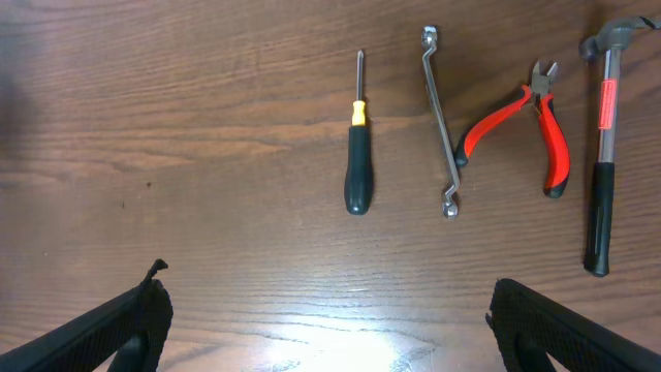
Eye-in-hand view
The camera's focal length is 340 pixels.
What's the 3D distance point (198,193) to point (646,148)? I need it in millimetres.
A string stretched from point (198,193) to point (646,148) would measure 379 millimetres.

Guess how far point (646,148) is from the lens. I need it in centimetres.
In camera coordinates, point (646,148) has a depth of 24.7 centimetres.

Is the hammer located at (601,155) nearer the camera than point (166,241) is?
yes

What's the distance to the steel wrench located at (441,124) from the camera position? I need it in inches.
The steel wrench located at (441,124) is at a depth of 11.0 inches.

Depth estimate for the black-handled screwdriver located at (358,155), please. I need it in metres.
The estimated depth of the black-handled screwdriver located at (358,155) from the camera is 0.285 metres.

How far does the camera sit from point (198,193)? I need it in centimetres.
Point (198,193) sits 33.6 centimetres from the camera.

